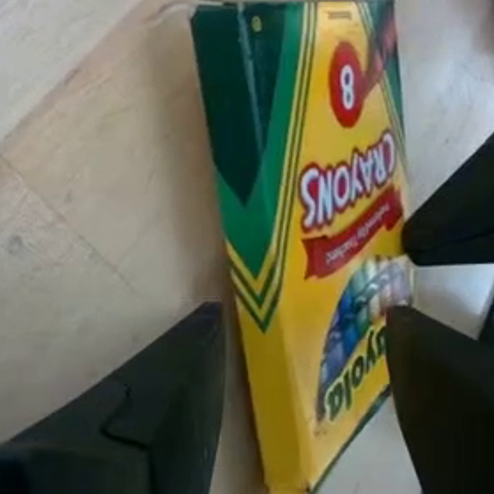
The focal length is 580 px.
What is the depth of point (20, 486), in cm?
3.6
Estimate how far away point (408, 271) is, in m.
0.160
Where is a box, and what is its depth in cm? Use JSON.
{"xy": [298, 61], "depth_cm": 11.0}
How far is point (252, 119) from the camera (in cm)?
10.3
